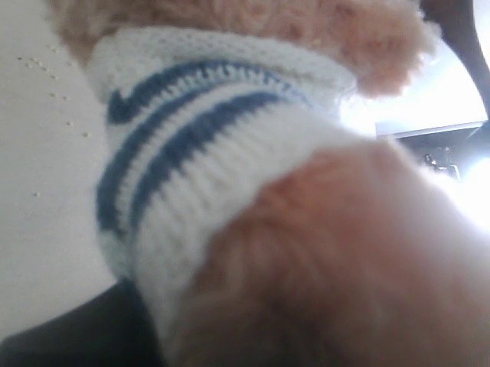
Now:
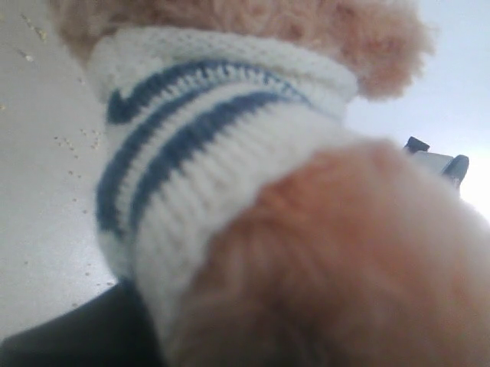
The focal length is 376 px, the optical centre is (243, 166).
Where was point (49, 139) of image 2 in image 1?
[13, 62]
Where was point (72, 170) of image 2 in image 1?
[54, 93]
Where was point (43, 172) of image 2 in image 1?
[19, 99]
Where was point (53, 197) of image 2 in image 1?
[43, 124]
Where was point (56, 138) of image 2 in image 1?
[20, 59]
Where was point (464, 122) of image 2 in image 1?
out of view
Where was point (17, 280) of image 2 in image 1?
[32, 213]
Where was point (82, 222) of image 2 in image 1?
[86, 146]
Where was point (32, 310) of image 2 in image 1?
[61, 238]
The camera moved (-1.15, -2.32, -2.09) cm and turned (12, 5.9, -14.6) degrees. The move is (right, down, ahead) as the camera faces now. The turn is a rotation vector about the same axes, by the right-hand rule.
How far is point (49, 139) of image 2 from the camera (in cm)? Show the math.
In image 1: (13, 62)
Lens distortion: small
With the camera's turn undone = (13, 62) rotated by (-12, -5.9, 14.6) degrees = (-4, 79)
Parallax in y = 79 - 139 = -60 px
Pixels from centre = 79 - 166 = -87 px
Depth = (focal length * move down - pixels from centre * move ahead) / parallax = (376 * (-2.32) - (-87) * (-2.09)) / (-60) = (-872.32 - 181.83) / (-60) = -1054.15 / (-60) = 17.6 cm
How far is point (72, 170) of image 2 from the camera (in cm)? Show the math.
In image 1: (54, 93)
Lens distortion: small
With the camera's turn undone = (54, 93) rotated by (-12, -5.9, 14.6) degrees = (26, 119)
Parallax in y = 119 - 170 = -51 px
Pixels from centre = 119 - 166 = -47 px
Depth = (focal length * move down - pixels from centre * move ahead) / parallax = (376 * (-2.32) - (-47) * (-2.09)) / (-51) = (-872.32 - 98.23) / (-51) = -970.55 / (-51) = 19.0 cm
